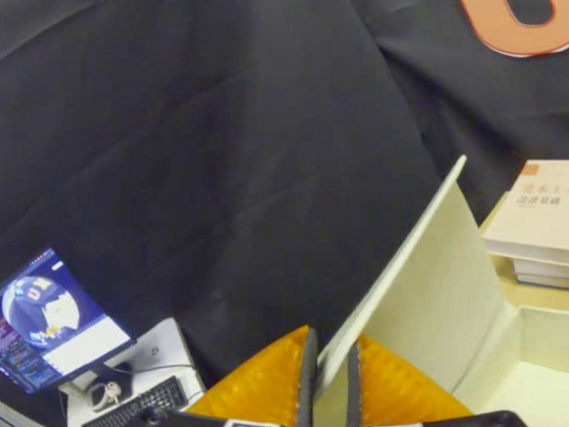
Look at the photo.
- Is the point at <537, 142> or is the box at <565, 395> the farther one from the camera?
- The point at <537, 142>, it's more distant.
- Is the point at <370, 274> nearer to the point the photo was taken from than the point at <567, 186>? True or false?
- false
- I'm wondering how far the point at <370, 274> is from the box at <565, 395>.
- My estimate is 28 inches.
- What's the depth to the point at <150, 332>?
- 34 inches from the camera.
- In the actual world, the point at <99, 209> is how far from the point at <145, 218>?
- ~5 inches
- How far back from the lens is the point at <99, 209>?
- Maybe 29 inches.
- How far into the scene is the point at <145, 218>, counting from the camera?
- Depth: 30 inches.
